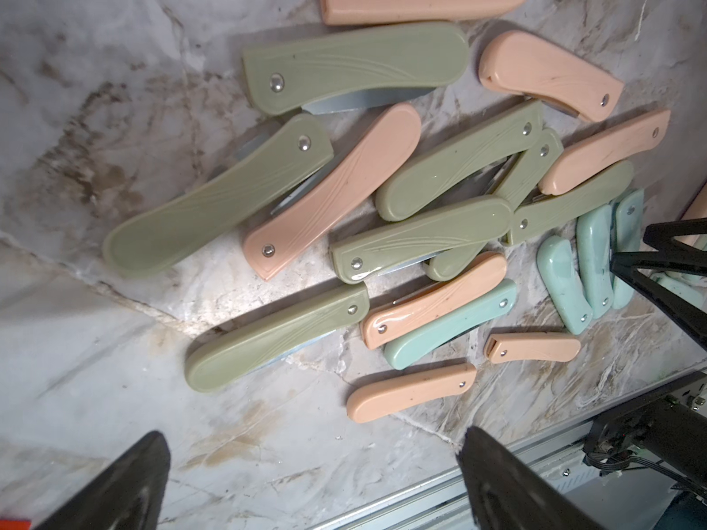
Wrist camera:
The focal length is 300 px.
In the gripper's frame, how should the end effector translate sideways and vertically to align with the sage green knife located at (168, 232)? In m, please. left 0.057 metres / up 0.050 metres
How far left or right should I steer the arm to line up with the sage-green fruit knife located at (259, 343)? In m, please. left 0.027 metres
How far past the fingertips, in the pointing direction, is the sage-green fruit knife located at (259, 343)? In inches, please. 2.1 inches
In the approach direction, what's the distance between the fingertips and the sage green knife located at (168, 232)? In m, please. 0.047 metres
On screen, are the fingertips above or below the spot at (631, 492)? above
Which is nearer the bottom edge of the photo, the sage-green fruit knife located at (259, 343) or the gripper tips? the gripper tips
